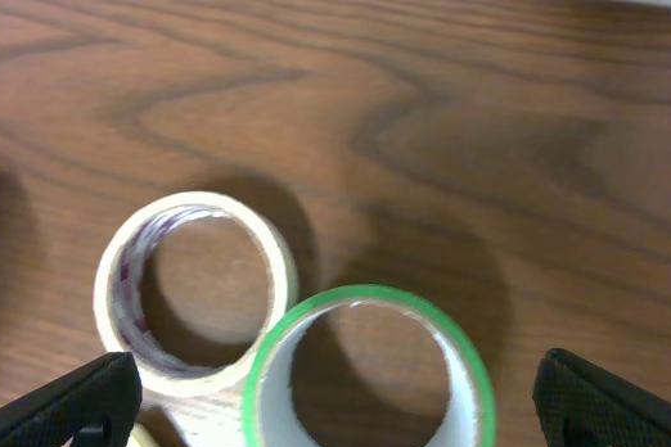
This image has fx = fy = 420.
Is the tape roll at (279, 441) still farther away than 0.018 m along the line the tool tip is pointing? Yes
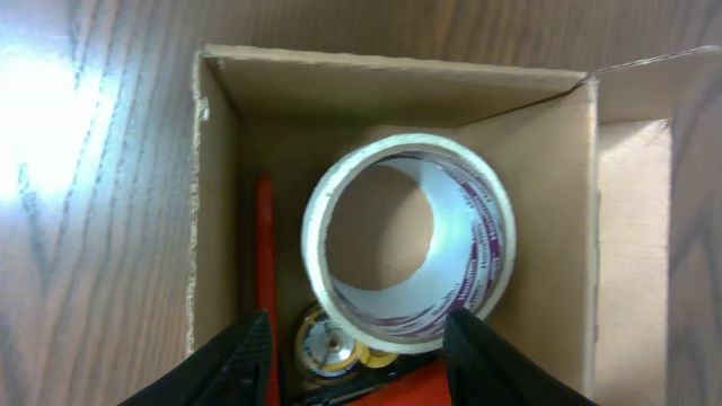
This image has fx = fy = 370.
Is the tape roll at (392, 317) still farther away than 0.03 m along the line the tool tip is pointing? Yes
